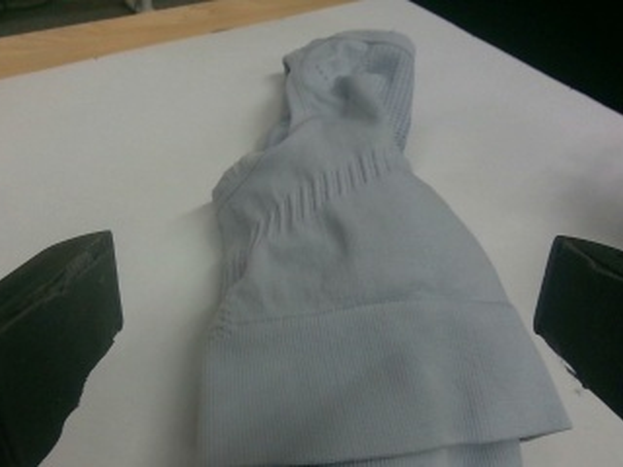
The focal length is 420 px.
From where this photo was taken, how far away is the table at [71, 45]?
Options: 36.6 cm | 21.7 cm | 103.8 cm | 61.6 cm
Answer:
36.6 cm
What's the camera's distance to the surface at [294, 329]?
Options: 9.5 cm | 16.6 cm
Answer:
16.6 cm
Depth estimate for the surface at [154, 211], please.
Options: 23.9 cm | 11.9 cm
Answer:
23.9 cm
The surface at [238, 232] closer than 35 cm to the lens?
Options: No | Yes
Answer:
Yes
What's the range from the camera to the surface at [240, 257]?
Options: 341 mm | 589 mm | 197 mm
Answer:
197 mm
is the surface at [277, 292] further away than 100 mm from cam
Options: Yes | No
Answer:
Yes
